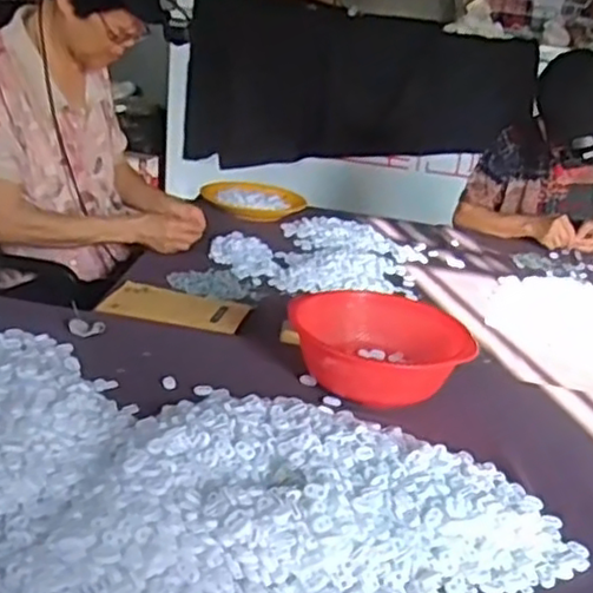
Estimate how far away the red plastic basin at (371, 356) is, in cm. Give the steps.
Opposite edges: (299, 347), (479, 348)
Actual span ≈ 24.3 cm
Span in pixels = √((479 − 299)² + (348 − 347)²) = 180 px
Focal length ≈ 770 px
Distance = focal length × actual span / span in pixels = 770 × 24.3 / 180 = 104.0 cm
